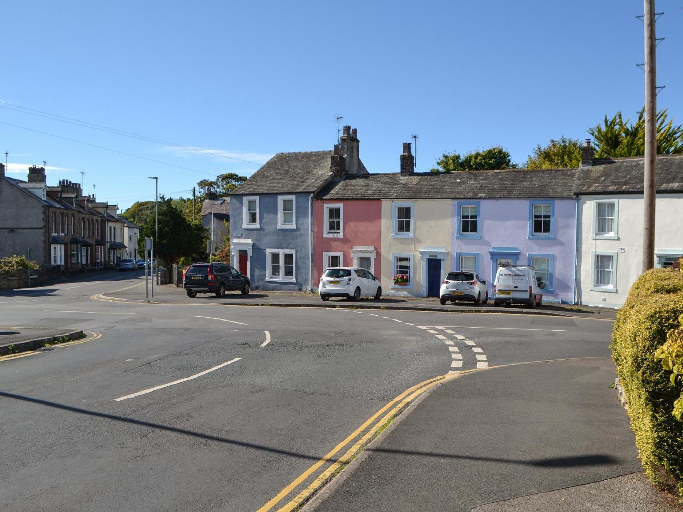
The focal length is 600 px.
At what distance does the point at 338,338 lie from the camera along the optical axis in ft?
54.0

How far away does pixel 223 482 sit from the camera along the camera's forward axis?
596 cm

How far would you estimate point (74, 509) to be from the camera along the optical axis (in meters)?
5.30

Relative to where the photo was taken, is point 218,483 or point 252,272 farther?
point 252,272

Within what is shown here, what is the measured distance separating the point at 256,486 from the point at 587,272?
2860 cm

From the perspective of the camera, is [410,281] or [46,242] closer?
[410,281]

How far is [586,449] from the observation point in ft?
21.7

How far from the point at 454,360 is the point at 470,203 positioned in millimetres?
21778

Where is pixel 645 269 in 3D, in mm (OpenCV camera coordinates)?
(7154, 310, 14016)

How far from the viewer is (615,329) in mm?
9133

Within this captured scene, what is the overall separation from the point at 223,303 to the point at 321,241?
391 inches

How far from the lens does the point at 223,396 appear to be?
9.60m

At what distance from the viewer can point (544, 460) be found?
630 centimetres

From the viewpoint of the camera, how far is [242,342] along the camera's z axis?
1556cm

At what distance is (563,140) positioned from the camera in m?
60.7

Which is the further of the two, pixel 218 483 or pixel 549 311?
pixel 549 311

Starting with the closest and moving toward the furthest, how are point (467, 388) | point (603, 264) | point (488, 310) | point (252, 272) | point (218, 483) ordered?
1. point (218, 483)
2. point (467, 388)
3. point (488, 310)
4. point (603, 264)
5. point (252, 272)

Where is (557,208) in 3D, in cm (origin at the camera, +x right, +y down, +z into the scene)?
(1155, -253, 3186)

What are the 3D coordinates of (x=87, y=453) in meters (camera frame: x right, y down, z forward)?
(-2.90, 2.26, 6.81)

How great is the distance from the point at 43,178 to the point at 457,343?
5733 centimetres

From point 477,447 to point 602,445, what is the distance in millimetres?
1390

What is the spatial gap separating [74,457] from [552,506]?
505 cm

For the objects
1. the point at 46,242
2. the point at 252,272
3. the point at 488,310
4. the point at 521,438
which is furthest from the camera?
the point at 46,242
